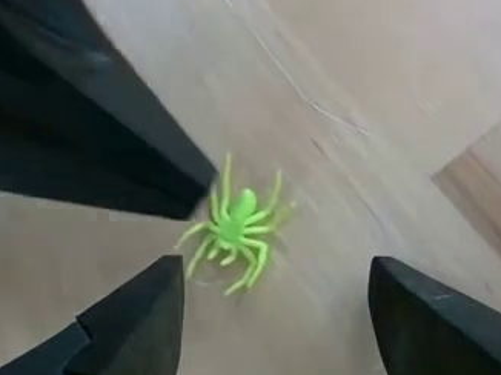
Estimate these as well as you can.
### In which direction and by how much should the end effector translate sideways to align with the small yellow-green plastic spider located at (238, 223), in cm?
left 1.1

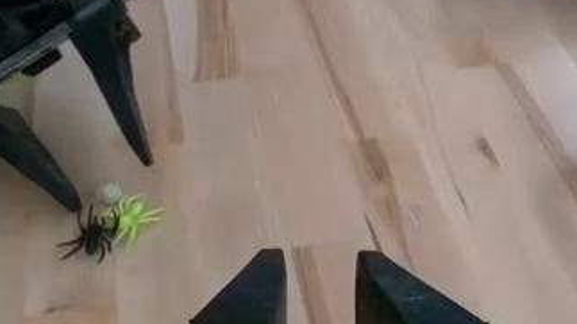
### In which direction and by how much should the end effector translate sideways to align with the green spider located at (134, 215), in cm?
left 8.5

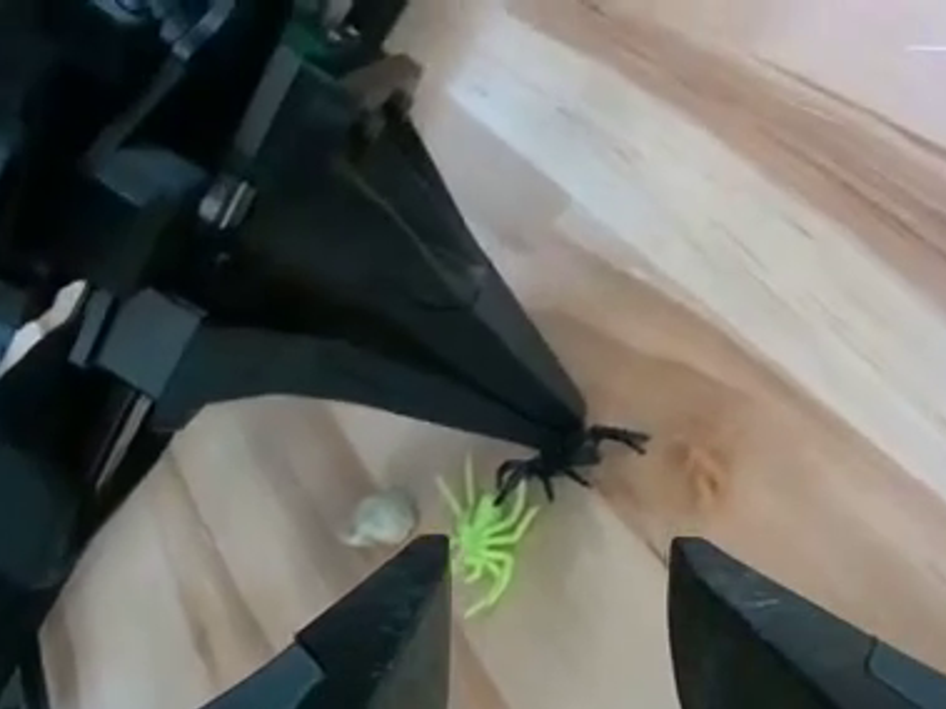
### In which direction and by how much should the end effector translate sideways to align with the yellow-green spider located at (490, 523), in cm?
left 1.3

